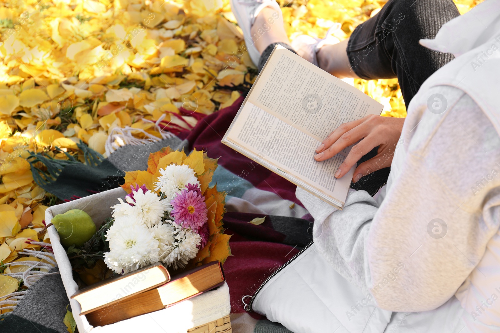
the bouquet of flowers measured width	22.8 cm
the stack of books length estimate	19.7 cm
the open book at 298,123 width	26.8 cm
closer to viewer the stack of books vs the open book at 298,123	the stack of books
